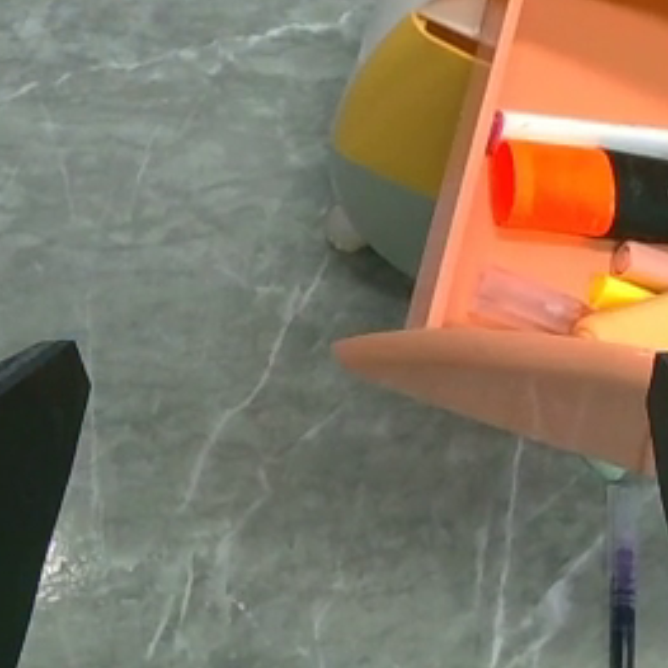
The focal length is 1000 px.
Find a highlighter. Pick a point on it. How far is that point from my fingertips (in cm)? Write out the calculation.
Where the fingertips would meet: at (363, 371), depth: about 14.9 cm
Highlighter: at (554, 189), depth: about 28.2 cm
Forward = object depth - fingertip depth = 28.2 - 14.9 = 13.3 cm
Right of the fingertips: about 4.9 cm
Down from the fingertips: about -3.6 cm
Total distance = sqrt(forward^2 + right^2 + down^2) = sqrt(13.3^2 + 4.9^2 + (-3.6)^2) = 14.6 cm
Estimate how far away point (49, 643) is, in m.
0.361
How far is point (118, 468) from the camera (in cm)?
39.3
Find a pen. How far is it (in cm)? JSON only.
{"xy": [623, 532], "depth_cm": 46.6}
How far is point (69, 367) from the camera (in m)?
0.146
